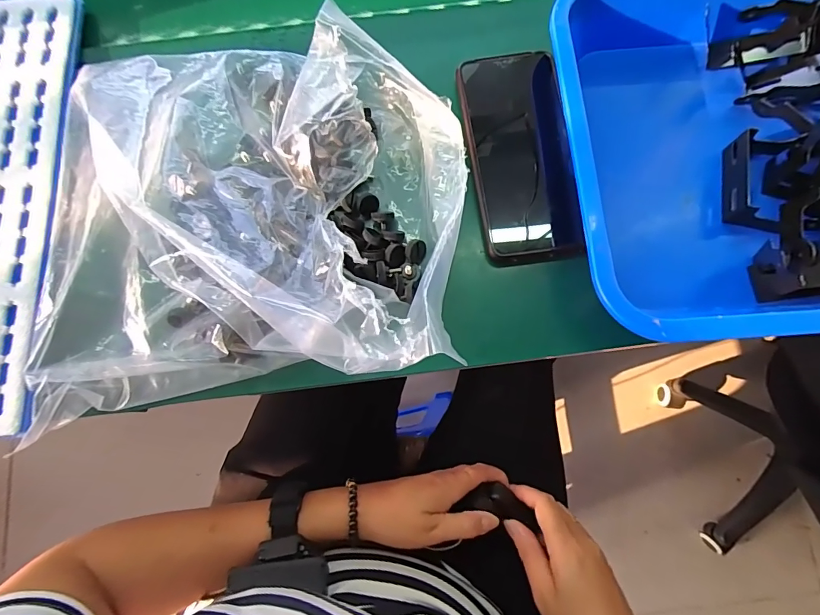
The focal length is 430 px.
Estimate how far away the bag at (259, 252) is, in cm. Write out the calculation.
Endpoints: (56, 221), (461, 221)
Physical span: about 25.9 cm
Apparent span = 461 - 56 = 405 px
Depth = focal length * physical span / apparent span = 430 * 25.9 / 405 = 27.5 cm
